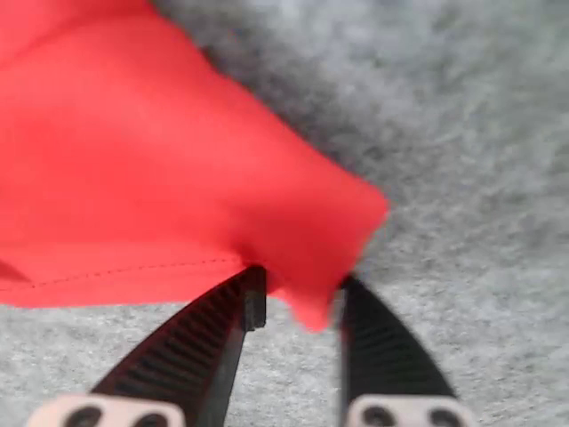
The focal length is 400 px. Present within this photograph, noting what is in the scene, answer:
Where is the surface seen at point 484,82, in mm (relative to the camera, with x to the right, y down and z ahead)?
(33, -23, 70)

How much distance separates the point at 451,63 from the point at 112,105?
0.063m

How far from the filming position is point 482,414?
17.1 cm

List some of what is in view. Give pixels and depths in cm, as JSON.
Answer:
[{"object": "grey cover", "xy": [462, 134], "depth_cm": 7.8}, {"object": "red shirt", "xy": [133, 160], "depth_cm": 8.8}]

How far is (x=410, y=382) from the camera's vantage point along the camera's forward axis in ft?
0.273

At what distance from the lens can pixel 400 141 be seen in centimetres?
8.0

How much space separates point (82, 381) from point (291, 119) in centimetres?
16.0

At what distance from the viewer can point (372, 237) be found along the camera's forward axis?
100 mm

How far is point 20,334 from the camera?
0.484 ft

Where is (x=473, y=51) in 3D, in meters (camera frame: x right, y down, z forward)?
(0.030, -0.027, 0.067)

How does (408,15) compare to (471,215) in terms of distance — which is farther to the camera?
(471,215)

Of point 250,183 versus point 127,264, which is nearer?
point 250,183

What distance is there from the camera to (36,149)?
87 mm

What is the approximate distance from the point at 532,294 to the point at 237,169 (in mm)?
89

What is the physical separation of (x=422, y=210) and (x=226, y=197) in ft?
0.149

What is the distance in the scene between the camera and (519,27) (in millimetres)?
63

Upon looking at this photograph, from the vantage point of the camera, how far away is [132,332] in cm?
14.1

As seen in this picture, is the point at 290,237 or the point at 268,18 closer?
the point at 268,18
